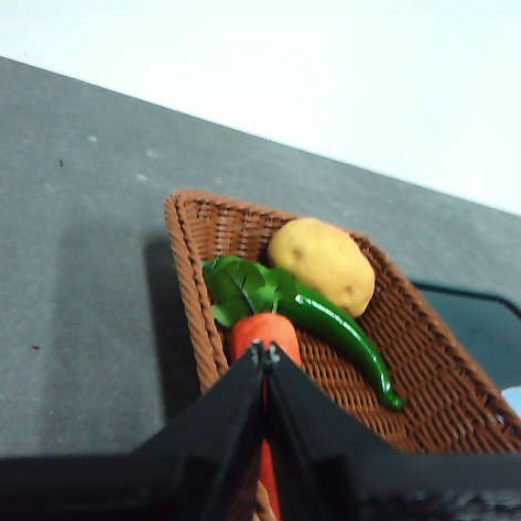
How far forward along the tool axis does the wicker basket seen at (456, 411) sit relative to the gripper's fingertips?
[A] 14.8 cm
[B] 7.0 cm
[A]
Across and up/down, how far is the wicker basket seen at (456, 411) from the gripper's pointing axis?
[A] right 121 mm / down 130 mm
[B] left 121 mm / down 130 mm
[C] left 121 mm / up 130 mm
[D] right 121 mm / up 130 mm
[A]
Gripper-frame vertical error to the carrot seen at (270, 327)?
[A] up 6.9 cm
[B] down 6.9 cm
[B]
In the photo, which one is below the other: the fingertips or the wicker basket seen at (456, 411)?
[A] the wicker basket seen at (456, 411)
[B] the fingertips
[A]
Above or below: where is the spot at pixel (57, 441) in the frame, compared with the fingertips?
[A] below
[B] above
[A]
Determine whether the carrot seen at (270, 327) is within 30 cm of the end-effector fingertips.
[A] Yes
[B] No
[A]
